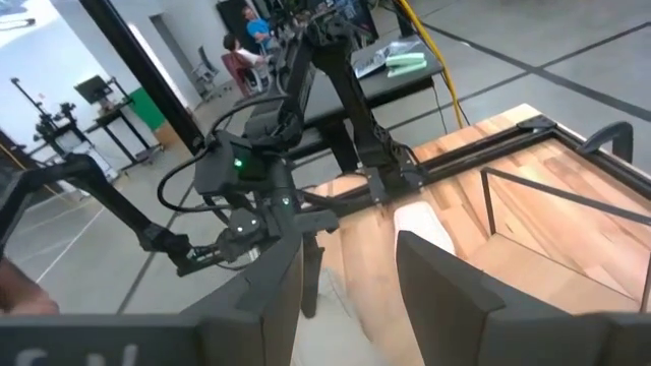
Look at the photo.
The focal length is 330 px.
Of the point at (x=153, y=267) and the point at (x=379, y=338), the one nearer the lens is the point at (x=379, y=338).
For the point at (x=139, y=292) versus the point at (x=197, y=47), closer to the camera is the point at (x=139, y=292).
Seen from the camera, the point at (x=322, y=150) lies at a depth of 118 centimetres.
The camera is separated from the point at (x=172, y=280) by 259 centimetres.
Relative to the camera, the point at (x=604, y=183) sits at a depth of 60 centimetres.
